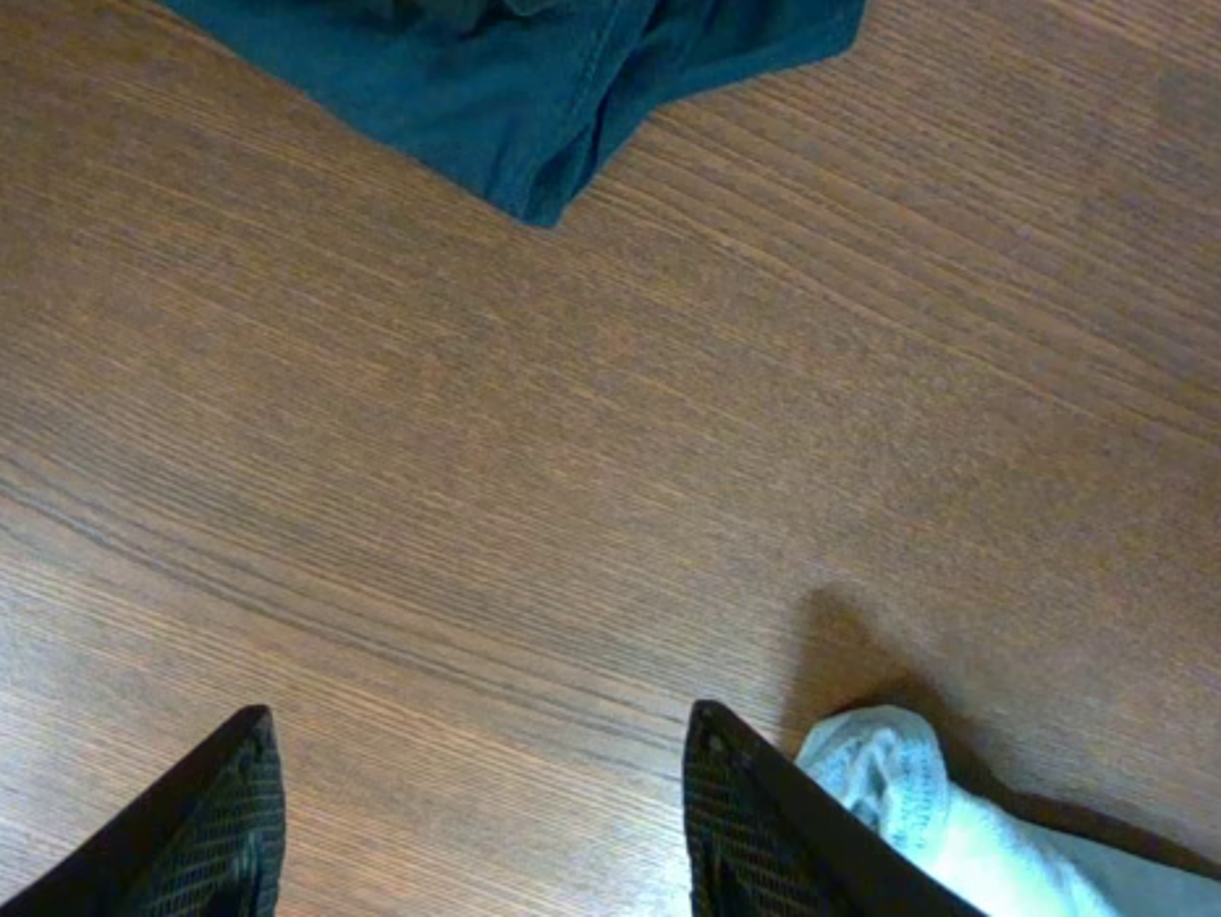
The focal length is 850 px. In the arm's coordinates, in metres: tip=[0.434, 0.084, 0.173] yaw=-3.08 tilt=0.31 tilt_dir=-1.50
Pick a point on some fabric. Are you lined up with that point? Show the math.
Fabric: at (507, 100)
Spot straight below the gripper: (490, 471)
Error right in the picture ≈ 0.003 m
Error up in the picture ≈ 0.104 m
Picture right, in the arm's axes = (cos(yaw), sin(yaw)) = (cos(-3.08), sin(-3.08)) = (-0.998, -0.062)
Picture up, in the arm's axes = (-sin(yaw), cos(yaw)) = (0.062, -0.998)
Move = error right × picture right + error up × picture up = 0.003 × (-0.998, -0.062) + 0.104 × (0.062, -0.998) = (0.003, -0.104) m
New position = tip + move = (0.434, 0.084) + (0.003, -0.104) = (0.437, -0.020) m
Distance to move = √(0.003² + (-0.104)²) = 0.104 m
Lined up (within 0.02 m)? 0.104 ≥ 0.02, so no
